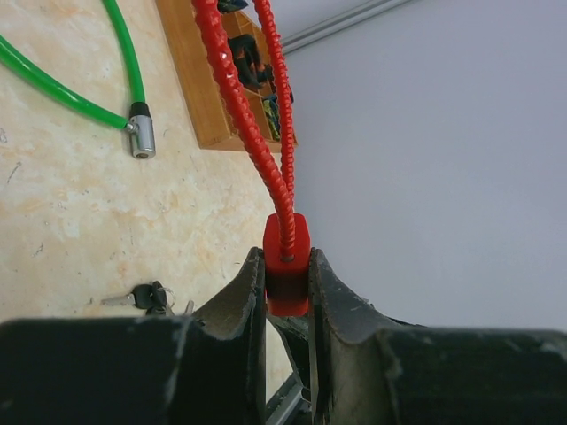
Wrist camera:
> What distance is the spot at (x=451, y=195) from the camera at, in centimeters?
roughly 73.4 cm
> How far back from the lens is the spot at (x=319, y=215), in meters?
roughly 0.828 m
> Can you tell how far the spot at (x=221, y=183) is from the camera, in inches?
roughly 19.9 in
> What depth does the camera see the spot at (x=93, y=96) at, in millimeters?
roughly 317 mm
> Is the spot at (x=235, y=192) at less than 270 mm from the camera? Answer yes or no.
no
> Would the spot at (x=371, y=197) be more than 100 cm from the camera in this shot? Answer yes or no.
no
